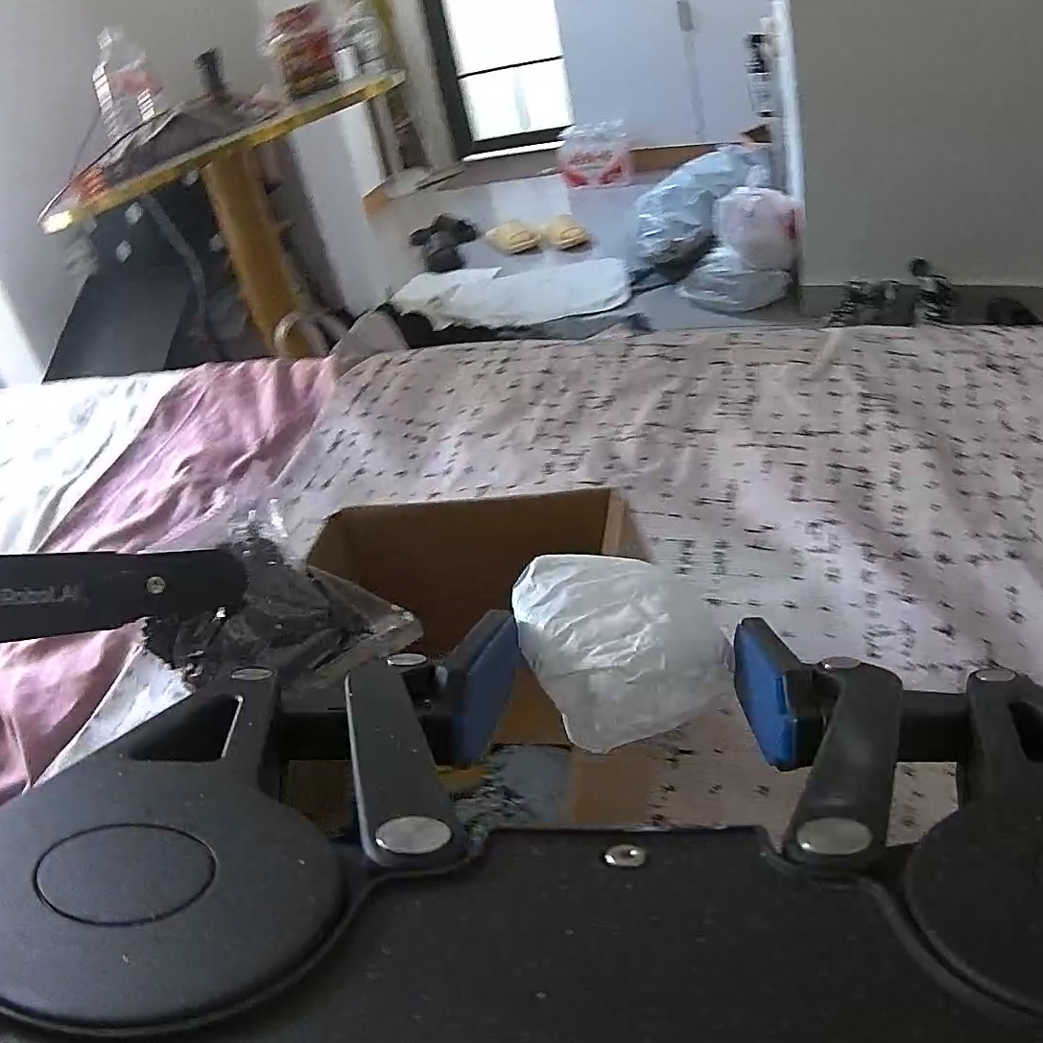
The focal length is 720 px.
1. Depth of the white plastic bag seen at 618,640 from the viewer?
approximately 0.13 m
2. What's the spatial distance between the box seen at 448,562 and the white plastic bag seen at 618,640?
approximately 0.24 m
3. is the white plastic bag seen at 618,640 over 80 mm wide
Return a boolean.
false
